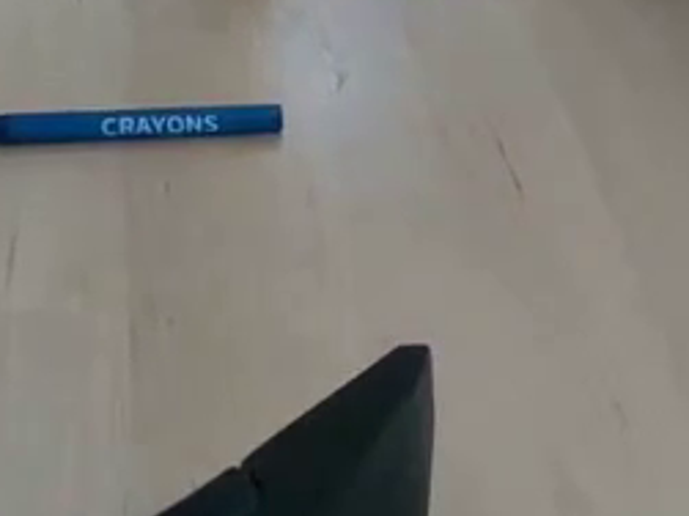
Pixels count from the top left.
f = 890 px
- depth order the surface at <668, 59> vs the surface at <23, 311> - farther: surface at <668, 59>
- the surface at <78, 100> camera depth (mm): 288
- farther of the surface at <328, 322> and the surface at <94, 45>: surface at <94, 45>
- estimated depth of the surface at <201, 80> (mm): 298
